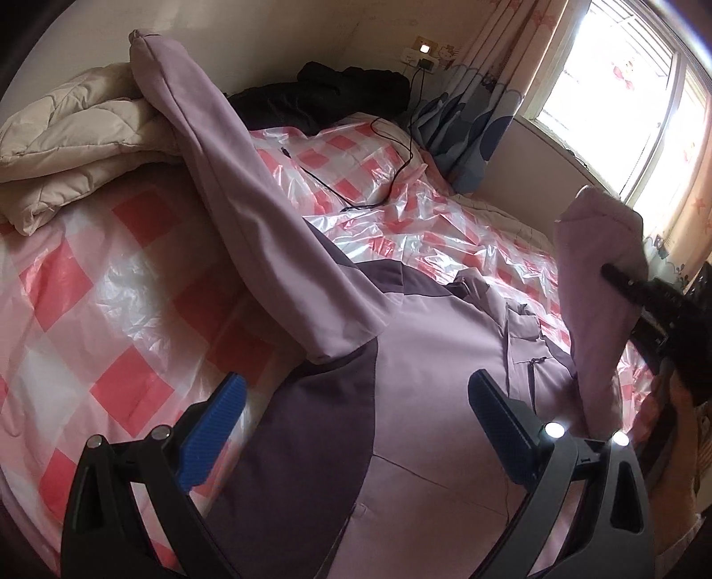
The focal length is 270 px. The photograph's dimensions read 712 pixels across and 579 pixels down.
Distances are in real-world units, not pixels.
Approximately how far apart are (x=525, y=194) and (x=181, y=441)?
1.146 m

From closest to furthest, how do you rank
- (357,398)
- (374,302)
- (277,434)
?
(277,434)
(357,398)
(374,302)

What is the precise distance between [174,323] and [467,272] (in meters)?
0.442

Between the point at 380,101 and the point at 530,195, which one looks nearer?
the point at 380,101

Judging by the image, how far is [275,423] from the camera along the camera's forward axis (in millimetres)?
193

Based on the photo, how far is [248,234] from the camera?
19.5cm

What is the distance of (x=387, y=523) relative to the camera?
0.163 metres

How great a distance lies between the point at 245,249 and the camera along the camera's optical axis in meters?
0.201

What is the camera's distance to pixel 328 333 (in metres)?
0.234

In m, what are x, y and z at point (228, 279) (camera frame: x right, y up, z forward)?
(-0.132, 0.018, 0.258)

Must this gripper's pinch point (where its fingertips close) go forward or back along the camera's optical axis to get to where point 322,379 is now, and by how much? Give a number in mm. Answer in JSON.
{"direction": "forward", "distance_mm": 97}

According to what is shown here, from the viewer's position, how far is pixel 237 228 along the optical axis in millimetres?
194

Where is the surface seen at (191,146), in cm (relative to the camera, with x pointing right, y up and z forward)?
(-13.2, 12.0, 16.3)

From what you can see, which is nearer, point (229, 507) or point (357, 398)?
point (229, 507)

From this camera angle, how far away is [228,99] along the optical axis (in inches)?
18.14

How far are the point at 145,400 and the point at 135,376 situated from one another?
0.065 feet

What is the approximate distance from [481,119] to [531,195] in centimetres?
36.2

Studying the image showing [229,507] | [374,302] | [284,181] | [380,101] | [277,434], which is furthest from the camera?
[380,101]

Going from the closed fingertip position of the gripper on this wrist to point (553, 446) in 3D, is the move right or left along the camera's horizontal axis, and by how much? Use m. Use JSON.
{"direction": "right", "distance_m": 0.056}

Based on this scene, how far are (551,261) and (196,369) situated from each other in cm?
97.6

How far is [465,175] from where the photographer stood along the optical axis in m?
0.828

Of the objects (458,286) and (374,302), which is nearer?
(374,302)

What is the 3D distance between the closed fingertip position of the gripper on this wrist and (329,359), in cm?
11.0

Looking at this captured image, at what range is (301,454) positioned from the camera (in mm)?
183

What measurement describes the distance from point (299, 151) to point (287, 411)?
529 millimetres

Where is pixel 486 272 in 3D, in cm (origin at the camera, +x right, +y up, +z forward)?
(31.3, 6.1, 60.9)

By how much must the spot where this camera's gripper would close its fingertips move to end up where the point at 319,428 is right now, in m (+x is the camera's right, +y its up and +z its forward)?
(-0.031, -0.071, 0.071)
